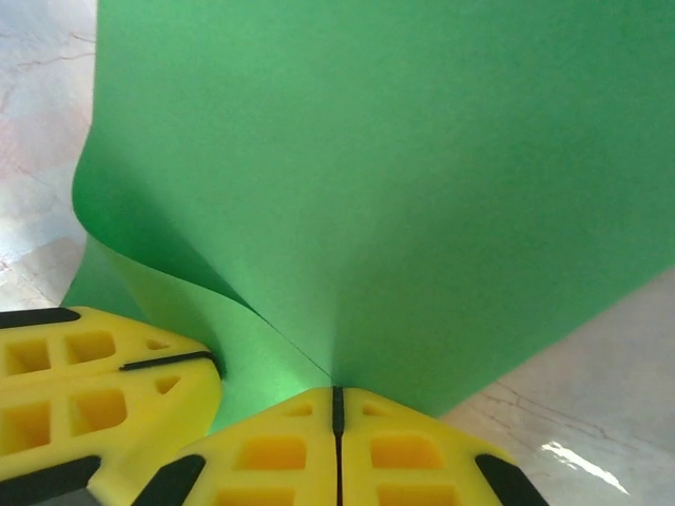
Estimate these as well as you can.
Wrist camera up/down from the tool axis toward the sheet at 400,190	up
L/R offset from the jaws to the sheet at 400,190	right 0.9 cm
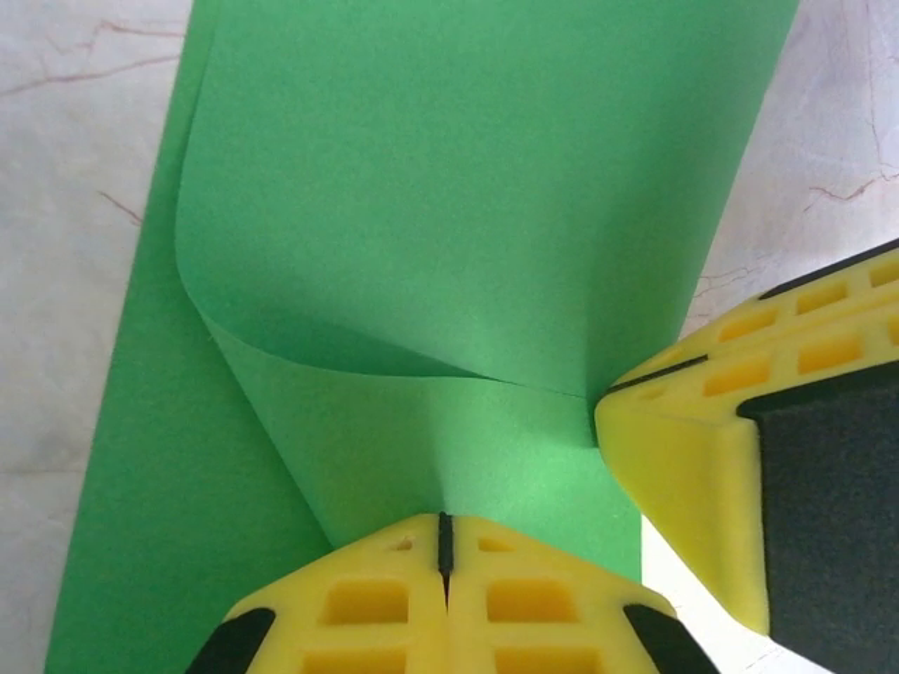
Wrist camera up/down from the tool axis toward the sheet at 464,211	up
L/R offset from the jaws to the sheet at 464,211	right 0.3 cm
